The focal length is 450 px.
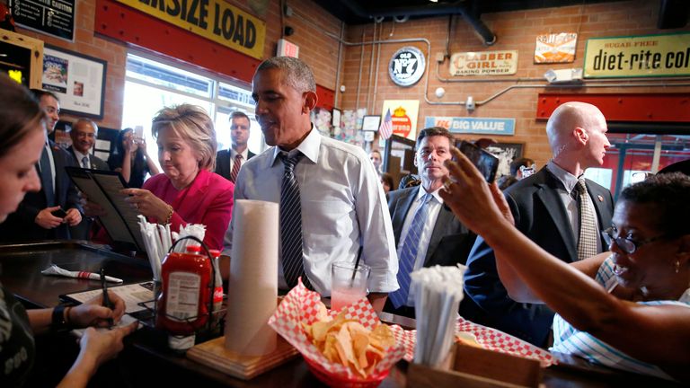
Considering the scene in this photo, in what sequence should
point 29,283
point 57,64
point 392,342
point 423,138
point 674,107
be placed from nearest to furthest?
point 392,342, point 29,283, point 423,138, point 57,64, point 674,107

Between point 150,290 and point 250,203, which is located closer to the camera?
point 250,203

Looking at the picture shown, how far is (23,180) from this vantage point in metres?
1.03

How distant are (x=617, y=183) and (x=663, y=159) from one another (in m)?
0.65

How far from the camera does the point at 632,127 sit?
591cm

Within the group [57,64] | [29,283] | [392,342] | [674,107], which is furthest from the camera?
[674,107]

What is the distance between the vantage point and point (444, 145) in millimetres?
2912

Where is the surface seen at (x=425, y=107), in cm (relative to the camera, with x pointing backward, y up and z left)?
(-727, 140, -130)

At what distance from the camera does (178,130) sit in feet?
7.26

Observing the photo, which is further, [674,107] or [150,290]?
[674,107]

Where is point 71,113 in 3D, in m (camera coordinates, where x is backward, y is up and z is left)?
(-4.13, 0.74, 2.51)

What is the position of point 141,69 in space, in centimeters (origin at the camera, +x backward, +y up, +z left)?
(-496, 137, 224)

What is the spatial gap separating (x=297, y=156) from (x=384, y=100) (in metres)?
5.89

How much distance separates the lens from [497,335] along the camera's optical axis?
1319 millimetres

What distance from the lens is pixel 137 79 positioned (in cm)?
490

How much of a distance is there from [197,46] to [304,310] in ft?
16.3

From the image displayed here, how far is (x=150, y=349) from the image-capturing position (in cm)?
110

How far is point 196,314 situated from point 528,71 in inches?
257

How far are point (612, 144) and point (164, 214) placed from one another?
6.55 metres

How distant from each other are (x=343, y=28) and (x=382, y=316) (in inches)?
284

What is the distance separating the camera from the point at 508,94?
21.9ft

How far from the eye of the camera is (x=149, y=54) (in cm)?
488
